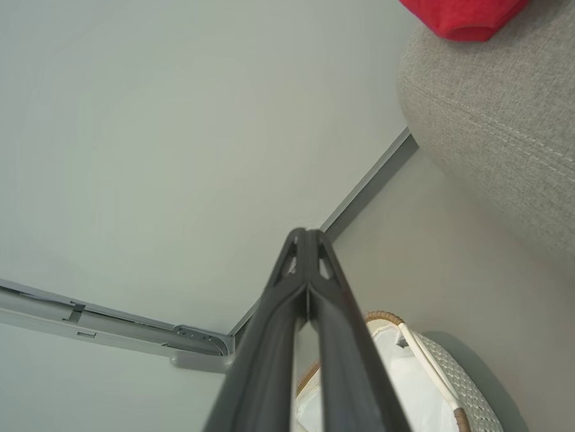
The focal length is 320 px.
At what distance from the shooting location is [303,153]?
66.6cm

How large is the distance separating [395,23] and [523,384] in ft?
1.971

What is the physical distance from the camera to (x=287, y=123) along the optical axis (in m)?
0.624

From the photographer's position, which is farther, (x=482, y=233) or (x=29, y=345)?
(x=29, y=345)

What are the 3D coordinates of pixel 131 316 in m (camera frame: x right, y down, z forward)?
(-0.416, 0.267, 0.841)

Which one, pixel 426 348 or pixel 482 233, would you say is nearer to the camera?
pixel 426 348

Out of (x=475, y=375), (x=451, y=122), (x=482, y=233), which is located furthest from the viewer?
(x=482, y=233)

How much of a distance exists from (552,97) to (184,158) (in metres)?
0.584

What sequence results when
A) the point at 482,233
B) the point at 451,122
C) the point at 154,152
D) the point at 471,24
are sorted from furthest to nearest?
the point at 154,152, the point at 482,233, the point at 451,122, the point at 471,24

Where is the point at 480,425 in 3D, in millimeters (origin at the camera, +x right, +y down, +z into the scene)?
(205, 223, 321)

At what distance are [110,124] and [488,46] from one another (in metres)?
0.581

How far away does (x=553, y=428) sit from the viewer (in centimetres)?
34.6

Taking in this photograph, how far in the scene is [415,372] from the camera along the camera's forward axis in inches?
17.93

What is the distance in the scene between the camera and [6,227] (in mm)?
630

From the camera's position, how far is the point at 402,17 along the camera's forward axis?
1.796ft

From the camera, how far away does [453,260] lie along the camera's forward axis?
1.769 feet

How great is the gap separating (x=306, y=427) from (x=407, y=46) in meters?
0.569

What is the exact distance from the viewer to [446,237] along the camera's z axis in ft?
1.864

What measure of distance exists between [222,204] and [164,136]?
187 mm

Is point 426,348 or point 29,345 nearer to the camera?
point 426,348

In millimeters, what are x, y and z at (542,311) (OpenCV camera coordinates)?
(342, 128, 403)

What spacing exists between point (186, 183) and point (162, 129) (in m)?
0.119

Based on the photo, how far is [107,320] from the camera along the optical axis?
2.646ft
